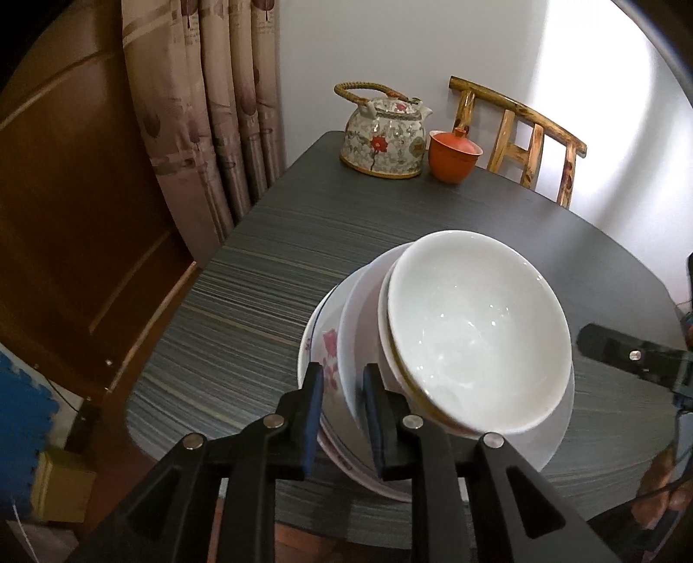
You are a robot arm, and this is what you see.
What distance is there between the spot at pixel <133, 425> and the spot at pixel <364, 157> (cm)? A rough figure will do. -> 42 centimeters
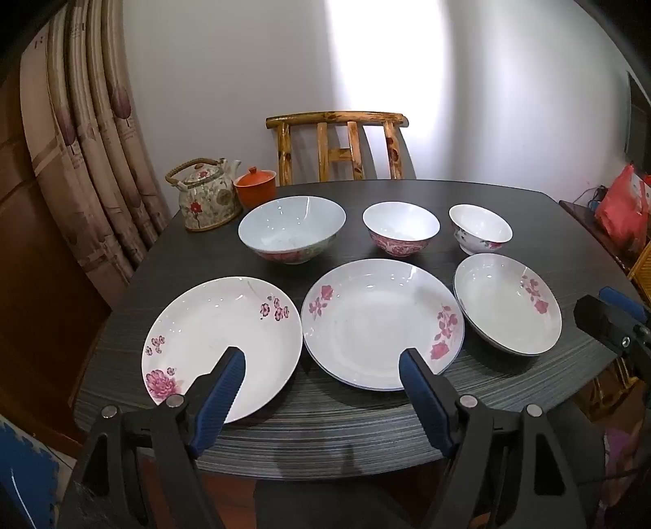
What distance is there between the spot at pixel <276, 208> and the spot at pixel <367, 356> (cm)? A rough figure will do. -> 27 centimeters
